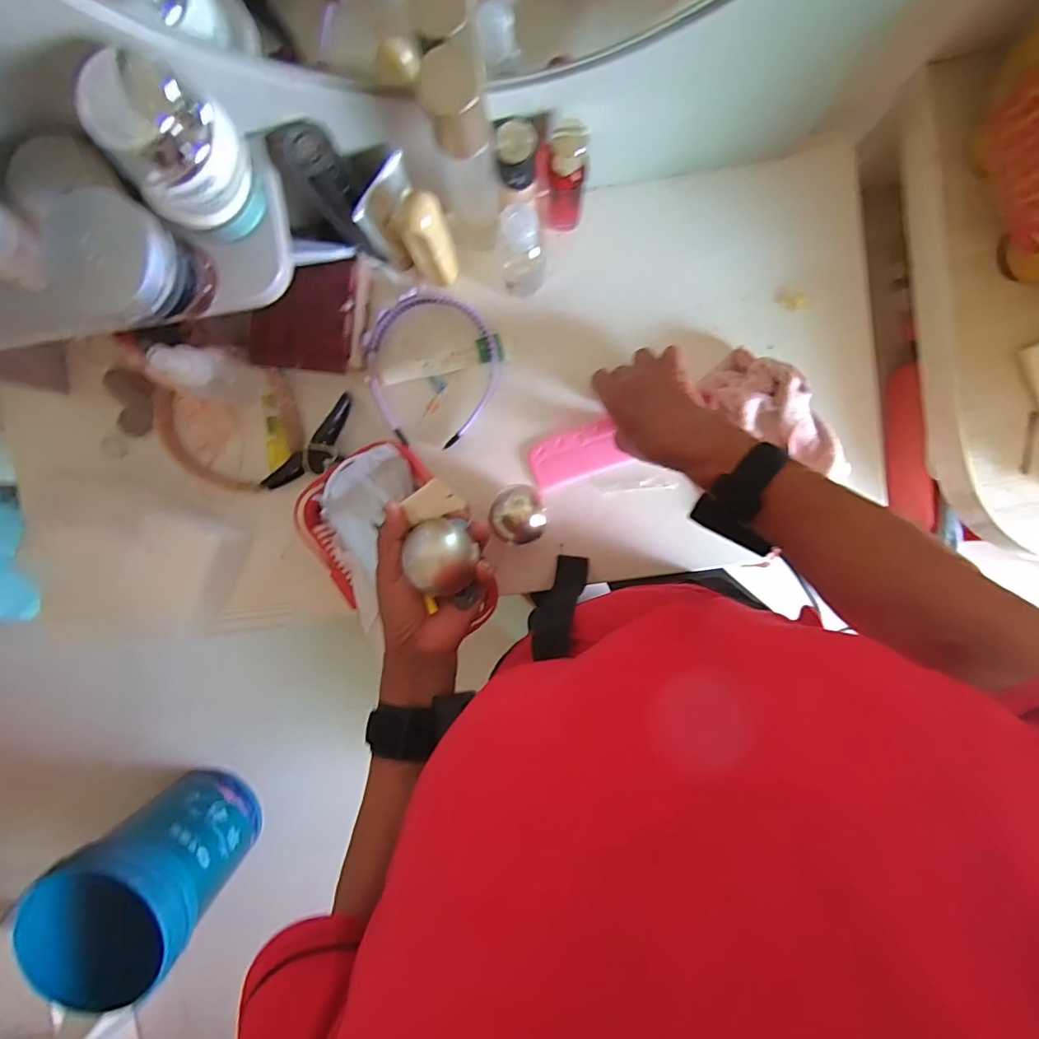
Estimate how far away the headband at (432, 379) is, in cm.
51.0
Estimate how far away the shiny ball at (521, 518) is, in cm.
50.0
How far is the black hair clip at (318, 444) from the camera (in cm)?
51.4
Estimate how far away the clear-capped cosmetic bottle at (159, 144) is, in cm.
32.9
